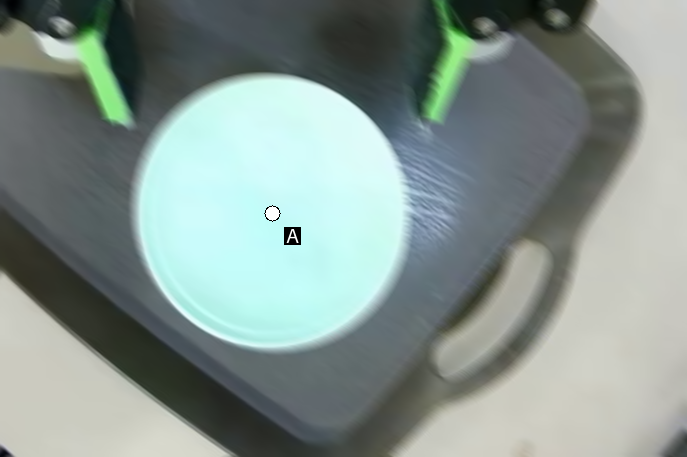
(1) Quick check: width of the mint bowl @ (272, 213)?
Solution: Approximately 11.2 centimetres.
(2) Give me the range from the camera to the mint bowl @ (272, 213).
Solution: Approximately 20.5 centimetres.
